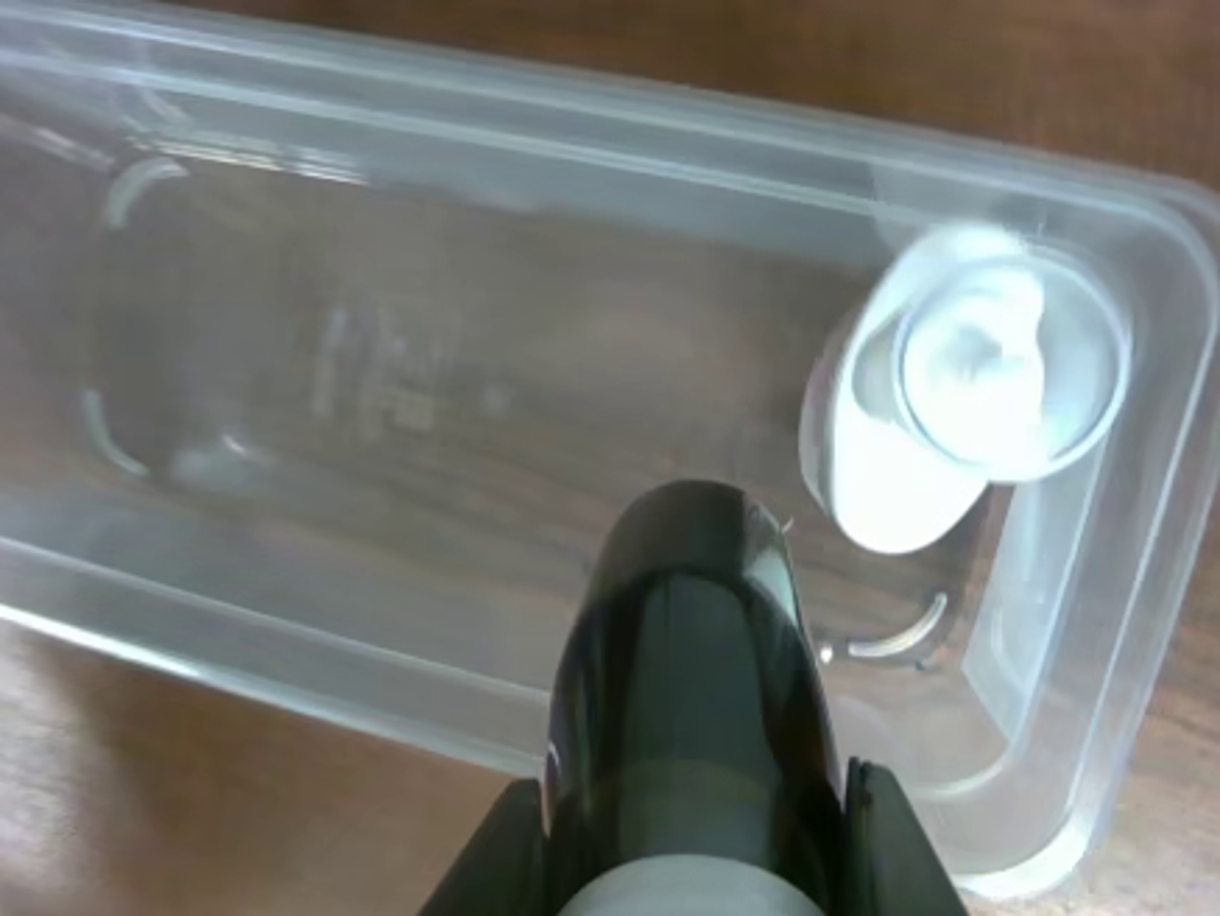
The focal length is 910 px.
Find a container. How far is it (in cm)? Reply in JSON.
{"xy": [274, 308], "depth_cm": 28.7}
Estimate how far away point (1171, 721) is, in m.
0.255
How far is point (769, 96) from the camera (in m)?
0.256
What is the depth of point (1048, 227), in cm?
24.8
